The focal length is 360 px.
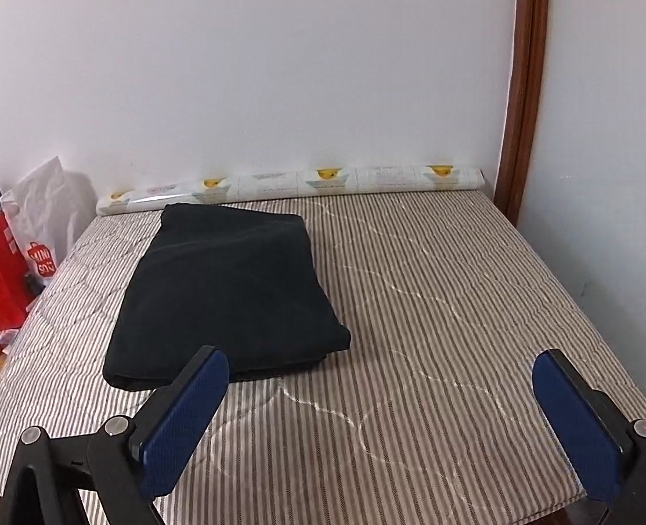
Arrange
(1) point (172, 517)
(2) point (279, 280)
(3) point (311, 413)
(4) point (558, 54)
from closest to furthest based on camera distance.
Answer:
(1) point (172, 517) → (3) point (311, 413) → (2) point (279, 280) → (4) point (558, 54)

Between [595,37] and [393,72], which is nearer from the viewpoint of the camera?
[595,37]

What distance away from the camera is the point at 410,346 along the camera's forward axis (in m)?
0.409

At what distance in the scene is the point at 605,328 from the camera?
48.2 centimetres

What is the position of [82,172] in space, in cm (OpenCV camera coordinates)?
(-59.0, -20.1, 70.6)

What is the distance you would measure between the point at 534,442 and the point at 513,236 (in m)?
0.399

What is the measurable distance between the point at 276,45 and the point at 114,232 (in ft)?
1.615

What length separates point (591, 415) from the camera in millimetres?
63

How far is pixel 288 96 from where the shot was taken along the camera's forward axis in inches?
25.76

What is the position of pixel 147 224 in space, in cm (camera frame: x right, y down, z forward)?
(-36.3, -7.2, 67.3)

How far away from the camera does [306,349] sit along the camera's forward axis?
346 millimetres

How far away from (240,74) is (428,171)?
1.437ft

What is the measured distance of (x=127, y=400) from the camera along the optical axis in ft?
1.169

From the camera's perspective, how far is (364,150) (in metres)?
0.725

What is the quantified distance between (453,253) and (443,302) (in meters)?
0.121

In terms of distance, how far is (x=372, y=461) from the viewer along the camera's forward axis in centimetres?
30.0

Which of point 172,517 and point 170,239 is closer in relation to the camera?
point 172,517

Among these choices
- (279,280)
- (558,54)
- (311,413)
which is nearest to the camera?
(311,413)

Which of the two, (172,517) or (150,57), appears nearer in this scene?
(172,517)

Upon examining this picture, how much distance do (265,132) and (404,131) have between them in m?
0.288

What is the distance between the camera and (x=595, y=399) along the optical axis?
6.7 cm

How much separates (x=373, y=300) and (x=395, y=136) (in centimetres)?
39.9

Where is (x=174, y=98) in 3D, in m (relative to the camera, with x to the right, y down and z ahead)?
(-0.317, -0.325, 0.638)
